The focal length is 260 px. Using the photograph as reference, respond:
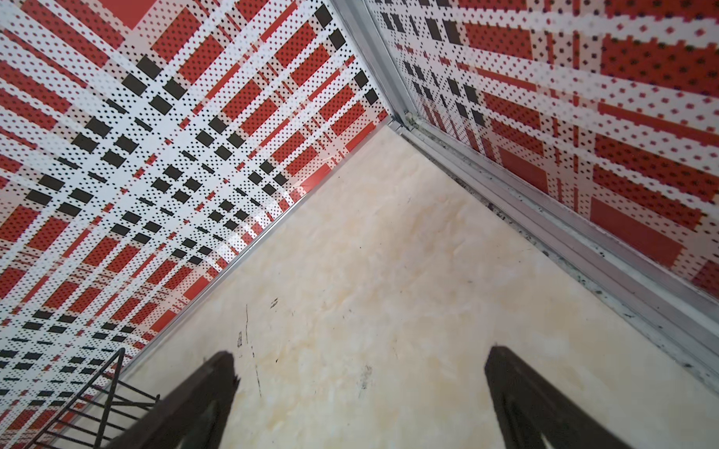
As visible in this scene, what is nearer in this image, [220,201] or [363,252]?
[363,252]

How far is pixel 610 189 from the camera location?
21.0 centimetres

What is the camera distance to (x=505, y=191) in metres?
0.33

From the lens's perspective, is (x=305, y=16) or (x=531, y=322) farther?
(x=305, y=16)

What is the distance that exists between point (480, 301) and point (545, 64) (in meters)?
0.18

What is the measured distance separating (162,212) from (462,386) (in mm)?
528

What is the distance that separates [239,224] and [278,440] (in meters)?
0.38

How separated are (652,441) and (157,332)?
0.80 meters

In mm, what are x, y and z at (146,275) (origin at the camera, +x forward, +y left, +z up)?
(533, 429, -95)

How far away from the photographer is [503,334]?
0.715ft

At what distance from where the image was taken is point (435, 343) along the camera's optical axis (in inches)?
9.64

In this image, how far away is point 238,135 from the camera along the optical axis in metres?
0.44

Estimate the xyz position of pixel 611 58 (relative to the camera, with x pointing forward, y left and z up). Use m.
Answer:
(0.143, -0.140, 0.086)

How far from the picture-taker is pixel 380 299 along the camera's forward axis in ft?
0.98

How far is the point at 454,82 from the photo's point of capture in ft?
1.00

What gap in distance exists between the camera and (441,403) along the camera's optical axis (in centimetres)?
22.0

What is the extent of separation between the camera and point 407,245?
0.31m

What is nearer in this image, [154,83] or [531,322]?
[531,322]

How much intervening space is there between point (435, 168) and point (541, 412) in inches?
11.93

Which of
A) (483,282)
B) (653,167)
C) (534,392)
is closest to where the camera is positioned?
(534,392)

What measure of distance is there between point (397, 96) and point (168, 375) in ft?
2.00

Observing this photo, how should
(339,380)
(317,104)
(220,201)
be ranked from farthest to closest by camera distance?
(220,201)
(317,104)
(339,380)

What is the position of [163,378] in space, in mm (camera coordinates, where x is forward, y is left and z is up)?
(473, 350, -257)
